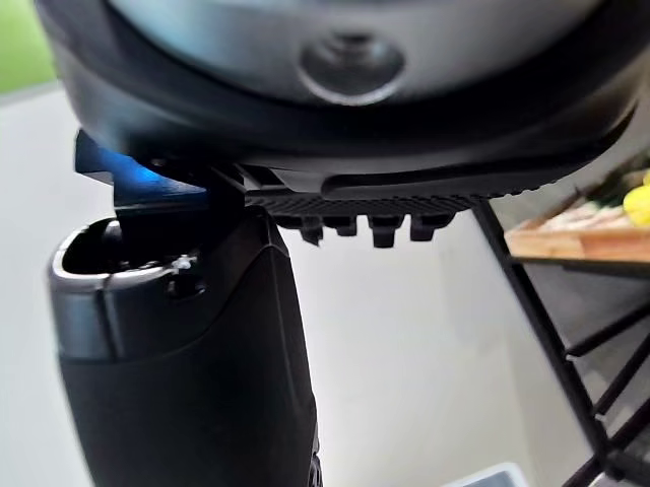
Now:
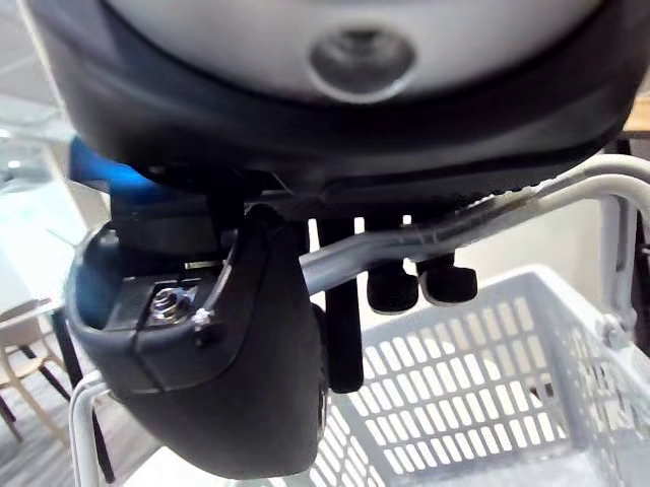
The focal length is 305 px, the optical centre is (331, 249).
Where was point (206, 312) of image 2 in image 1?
moved
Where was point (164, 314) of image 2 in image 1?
moved
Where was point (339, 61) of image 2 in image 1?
moved
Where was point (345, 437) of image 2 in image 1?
out of view
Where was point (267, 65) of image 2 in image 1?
moved
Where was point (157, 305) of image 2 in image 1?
moved
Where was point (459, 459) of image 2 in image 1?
out of view
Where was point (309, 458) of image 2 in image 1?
out of view
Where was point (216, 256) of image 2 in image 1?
moved
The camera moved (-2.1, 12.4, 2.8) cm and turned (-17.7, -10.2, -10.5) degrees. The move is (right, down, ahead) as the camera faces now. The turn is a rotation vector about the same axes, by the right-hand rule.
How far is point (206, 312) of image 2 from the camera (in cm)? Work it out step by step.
Same point in image 1: it moved, so can't triangulate
Depth ≈ 5.0 cm
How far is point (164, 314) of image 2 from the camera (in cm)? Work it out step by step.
Same point in image 1: it moved, so can't triangulate
Depth ≈ 5.1 cm
